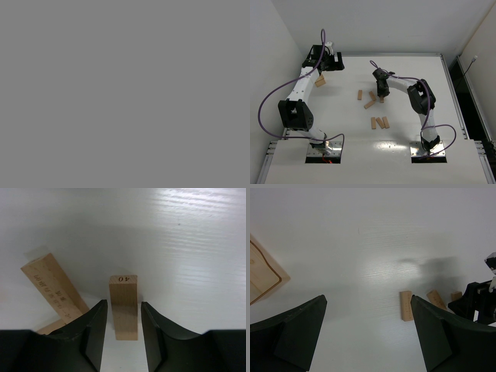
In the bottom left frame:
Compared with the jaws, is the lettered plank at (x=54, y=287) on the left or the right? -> left
